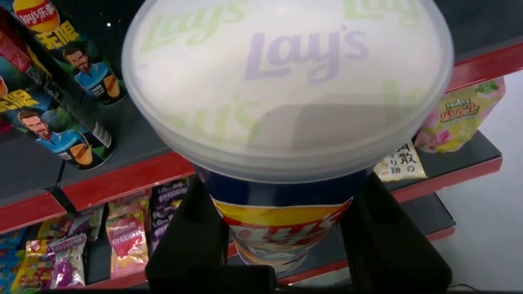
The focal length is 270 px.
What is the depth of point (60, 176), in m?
0.39
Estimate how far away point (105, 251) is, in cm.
76.3
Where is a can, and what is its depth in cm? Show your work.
Pixel: (73, 50)
Edges: (53, 57), (80, 31)
Apparent size = sqrt((80 - 53)^2 + (57 - 31)^2) = 37 px
Real size ≈ 5.5 cm
Depth = focal length * real size / apparent size = 270 * 5.5 / 37 = 40.1 cm
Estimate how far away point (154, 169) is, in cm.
36.3
